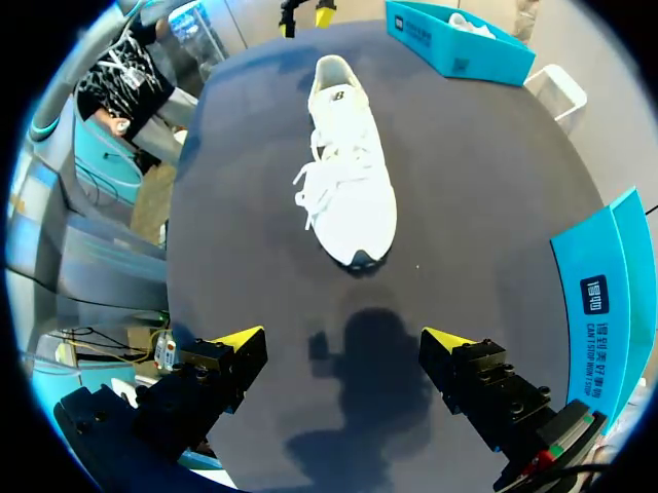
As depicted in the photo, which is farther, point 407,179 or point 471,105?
point 471,105

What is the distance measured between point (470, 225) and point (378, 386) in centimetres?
23.6

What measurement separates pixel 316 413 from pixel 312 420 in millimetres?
14

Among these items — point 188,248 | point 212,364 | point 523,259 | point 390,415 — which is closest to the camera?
point 212,364

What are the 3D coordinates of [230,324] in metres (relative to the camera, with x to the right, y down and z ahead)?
(-0.157, 0.099, 0.260)

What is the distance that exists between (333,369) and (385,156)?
0.30 meters

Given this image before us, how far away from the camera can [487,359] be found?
0.211ft

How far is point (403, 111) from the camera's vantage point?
1.023ft

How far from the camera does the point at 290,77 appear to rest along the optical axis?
0.38 meters

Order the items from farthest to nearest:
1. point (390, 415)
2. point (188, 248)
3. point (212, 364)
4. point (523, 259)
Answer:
point (188, 248) > point (523, 259) > point (390, 415) > point (212, 364)

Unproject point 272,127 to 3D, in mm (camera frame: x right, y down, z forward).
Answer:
(-131, -230, 336)

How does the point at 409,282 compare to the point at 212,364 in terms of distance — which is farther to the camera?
the point at 409,282

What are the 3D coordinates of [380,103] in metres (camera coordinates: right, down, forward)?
(0.067, -0.272, 0.322)

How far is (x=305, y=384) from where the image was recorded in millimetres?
231

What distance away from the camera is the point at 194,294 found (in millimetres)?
277

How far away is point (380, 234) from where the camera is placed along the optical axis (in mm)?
222

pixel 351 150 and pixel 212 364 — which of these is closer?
pixel 212 364

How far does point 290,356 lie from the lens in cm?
24.2

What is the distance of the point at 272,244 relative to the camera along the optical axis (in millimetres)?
279

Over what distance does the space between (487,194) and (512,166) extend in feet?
0.32

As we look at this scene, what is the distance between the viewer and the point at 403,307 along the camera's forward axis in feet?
0.79

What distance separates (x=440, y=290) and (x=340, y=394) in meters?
0.18

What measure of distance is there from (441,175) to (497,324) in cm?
22.0
